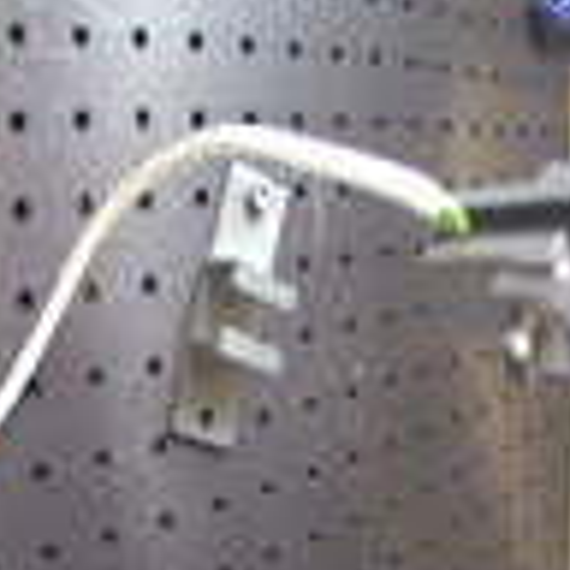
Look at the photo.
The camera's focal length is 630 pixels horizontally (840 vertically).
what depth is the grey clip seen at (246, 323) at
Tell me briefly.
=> Close to 25.7 cm.
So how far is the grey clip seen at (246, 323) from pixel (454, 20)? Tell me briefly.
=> Best guess: 18.5 cm.
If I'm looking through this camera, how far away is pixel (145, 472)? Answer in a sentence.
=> The camera is 24.3 cm from pixel (145, 472).
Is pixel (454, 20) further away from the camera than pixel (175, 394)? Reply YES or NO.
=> YES.
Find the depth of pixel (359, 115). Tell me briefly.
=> About 29.8 cm from the camera.
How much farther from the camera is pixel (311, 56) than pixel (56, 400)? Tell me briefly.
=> 5.9 cm more distance.
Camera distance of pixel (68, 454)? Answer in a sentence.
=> I'd say 22.6 cm.
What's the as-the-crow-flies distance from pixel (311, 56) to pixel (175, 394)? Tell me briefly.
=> Close to 13.1 cm.
